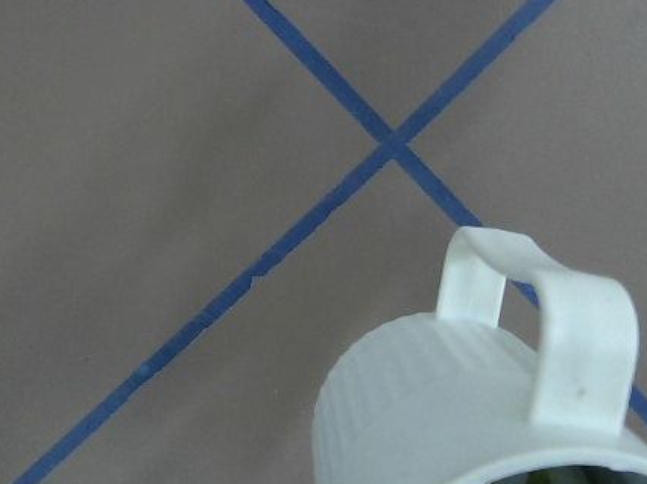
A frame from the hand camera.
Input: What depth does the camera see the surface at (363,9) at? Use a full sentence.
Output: Measured from the camera, the surface at (363,9) is 35.0 cm away.
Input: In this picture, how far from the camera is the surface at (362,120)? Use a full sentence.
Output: The surface at (362,120) lies at roughly 36.2 cm from the camera.
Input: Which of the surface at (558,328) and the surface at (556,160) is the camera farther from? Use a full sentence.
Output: Given the surface at (558,328) and the surface at (556,160), the farther one from the lens is the surface at (556,160).
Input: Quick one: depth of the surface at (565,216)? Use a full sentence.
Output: The surface at (565,216) lies at roughly 37.7 cm from the camera.
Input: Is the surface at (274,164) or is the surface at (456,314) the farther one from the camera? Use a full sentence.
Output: Seen from the camera, of the surface at (274,164) and the surface at (456,314) the further one is the surface at (274,164).
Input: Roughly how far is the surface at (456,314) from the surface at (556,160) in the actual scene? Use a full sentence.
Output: The 3D distance between the surface at (456,314) and the surface at (556,160) comes to 19.1 cm.
